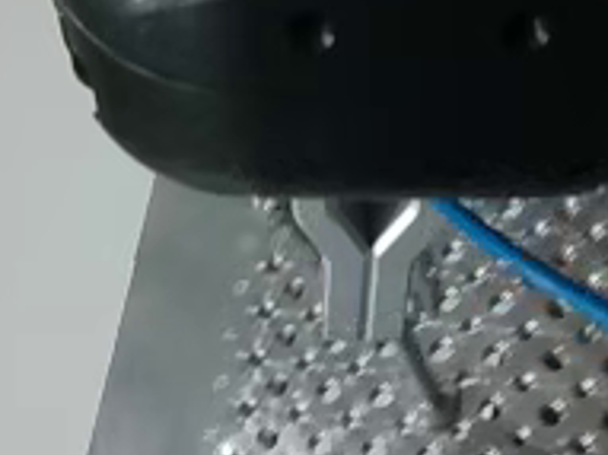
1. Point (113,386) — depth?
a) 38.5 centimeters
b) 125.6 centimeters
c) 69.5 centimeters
a
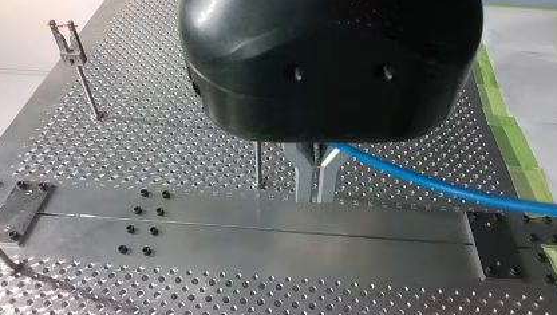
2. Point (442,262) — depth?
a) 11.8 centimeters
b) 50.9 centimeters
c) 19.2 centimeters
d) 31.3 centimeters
b
